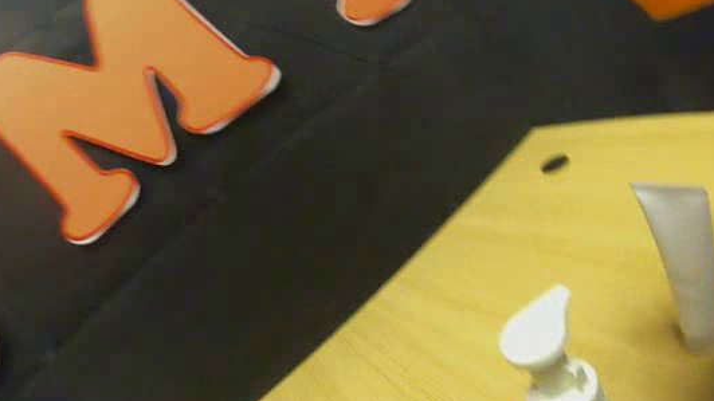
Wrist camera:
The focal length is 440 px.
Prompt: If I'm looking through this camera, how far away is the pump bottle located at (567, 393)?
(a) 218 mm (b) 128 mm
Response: a

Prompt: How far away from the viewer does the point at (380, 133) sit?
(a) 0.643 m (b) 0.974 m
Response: a

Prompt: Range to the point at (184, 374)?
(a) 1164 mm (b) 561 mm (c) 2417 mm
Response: b

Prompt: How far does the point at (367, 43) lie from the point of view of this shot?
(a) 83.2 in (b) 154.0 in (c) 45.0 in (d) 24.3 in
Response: d

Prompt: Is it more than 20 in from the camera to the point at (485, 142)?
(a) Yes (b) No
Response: a

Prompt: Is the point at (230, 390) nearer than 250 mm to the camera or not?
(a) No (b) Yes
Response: a

